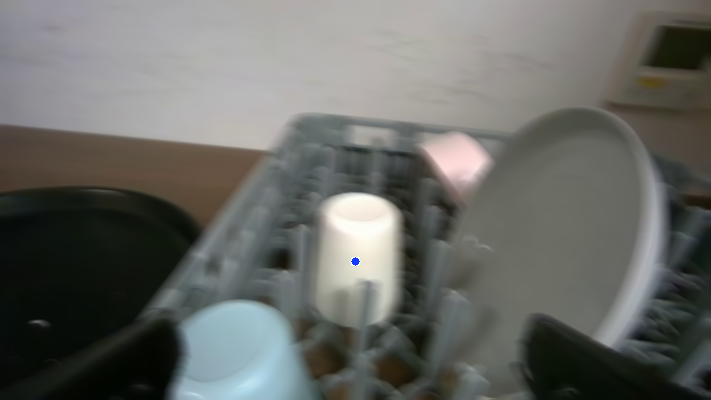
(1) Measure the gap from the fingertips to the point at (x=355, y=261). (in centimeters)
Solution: 16.3 centimeters.
